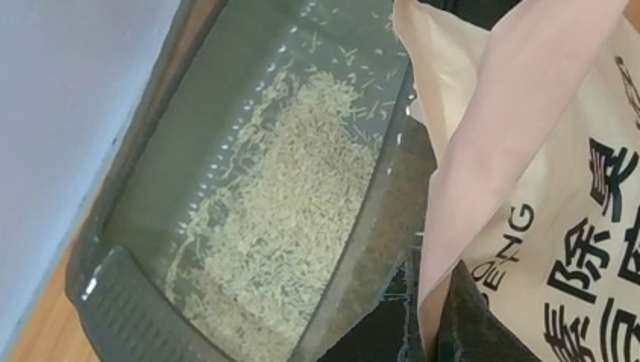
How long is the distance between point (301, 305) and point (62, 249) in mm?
313

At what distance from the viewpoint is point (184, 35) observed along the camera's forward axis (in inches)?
20.11

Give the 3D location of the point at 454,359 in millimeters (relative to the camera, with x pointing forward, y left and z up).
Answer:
(90, -19, -25)

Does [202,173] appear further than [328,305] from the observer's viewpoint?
Yes

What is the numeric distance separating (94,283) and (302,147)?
0.18m

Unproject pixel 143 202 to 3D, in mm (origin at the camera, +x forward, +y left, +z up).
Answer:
(541, 134, -17)

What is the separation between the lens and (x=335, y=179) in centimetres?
48.9

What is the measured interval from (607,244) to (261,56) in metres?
0.41

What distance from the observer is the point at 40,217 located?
680 millimetres

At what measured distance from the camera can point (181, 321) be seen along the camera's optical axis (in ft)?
1.52

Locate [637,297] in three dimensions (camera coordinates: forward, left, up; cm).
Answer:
(18.1, -9.4, -3.5)

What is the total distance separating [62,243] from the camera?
0.69 m

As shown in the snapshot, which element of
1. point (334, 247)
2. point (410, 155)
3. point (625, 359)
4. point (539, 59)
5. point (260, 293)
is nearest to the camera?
point (539, 59)

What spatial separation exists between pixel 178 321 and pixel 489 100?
0.38m

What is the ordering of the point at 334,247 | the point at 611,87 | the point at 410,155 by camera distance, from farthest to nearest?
the point at 334,247
the point at 410,155
the point at 611,87

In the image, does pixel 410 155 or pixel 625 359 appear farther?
pixel 410 155

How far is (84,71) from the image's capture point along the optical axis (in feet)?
2.12

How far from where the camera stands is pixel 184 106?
533mm

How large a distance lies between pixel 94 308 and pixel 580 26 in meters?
0.46

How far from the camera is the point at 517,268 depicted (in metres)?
0.16

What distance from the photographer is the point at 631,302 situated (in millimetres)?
179

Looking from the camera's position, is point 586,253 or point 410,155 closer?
point 586,253
